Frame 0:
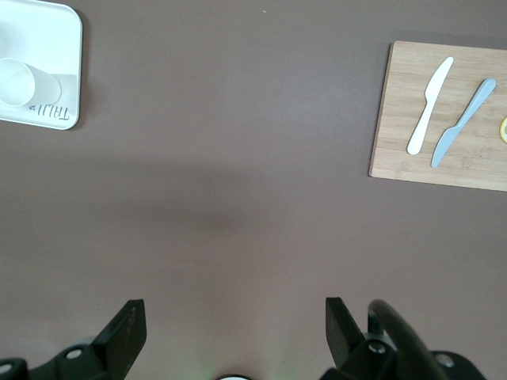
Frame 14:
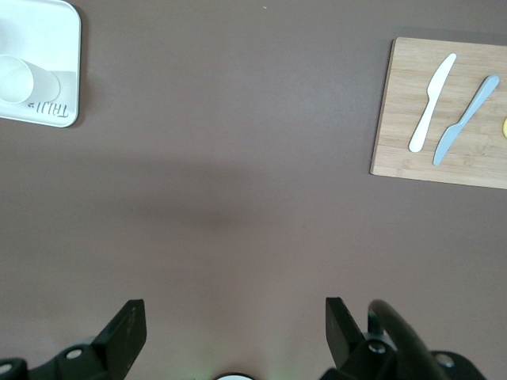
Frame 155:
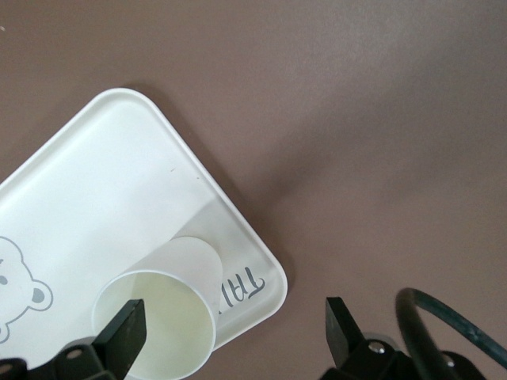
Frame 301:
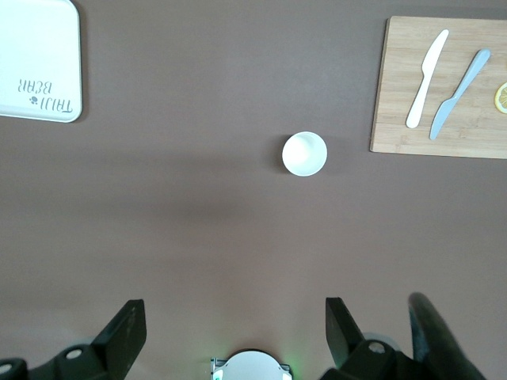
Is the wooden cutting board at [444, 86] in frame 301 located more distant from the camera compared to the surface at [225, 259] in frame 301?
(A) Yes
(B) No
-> B
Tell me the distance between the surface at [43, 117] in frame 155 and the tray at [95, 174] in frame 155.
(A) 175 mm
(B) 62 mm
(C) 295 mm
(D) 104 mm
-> B
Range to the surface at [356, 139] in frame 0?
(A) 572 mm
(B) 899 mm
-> A
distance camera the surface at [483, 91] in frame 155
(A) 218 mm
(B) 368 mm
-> A
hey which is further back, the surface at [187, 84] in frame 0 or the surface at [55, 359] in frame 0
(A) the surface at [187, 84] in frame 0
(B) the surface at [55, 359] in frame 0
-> A
